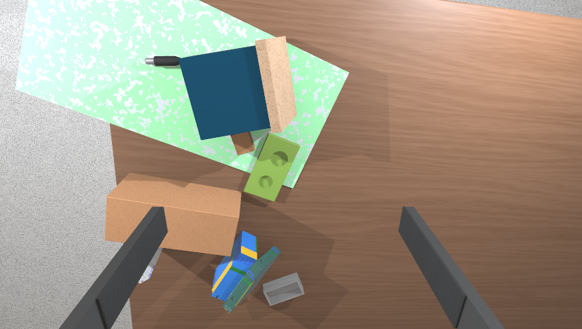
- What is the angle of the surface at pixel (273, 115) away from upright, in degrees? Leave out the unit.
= 69
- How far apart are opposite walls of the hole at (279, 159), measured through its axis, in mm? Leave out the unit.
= 30
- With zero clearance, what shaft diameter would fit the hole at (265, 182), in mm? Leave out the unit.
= 25
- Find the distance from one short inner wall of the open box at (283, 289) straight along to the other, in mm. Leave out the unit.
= 68
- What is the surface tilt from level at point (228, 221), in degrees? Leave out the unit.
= 0
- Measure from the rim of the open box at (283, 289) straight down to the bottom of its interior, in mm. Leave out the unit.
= 19
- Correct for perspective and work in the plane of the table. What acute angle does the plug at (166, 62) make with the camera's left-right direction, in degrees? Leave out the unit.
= 0
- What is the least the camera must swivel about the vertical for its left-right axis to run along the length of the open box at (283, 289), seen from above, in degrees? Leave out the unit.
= 19
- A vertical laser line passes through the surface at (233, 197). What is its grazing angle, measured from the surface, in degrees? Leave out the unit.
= 0
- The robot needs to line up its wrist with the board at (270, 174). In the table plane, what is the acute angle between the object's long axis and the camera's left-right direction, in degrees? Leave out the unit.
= 66
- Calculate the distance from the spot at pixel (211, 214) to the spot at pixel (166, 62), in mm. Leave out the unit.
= 236
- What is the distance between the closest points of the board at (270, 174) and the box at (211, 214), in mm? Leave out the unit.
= 7
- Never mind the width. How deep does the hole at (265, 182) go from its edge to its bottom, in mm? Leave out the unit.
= 5
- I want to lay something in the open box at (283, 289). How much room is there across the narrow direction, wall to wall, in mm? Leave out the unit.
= 34
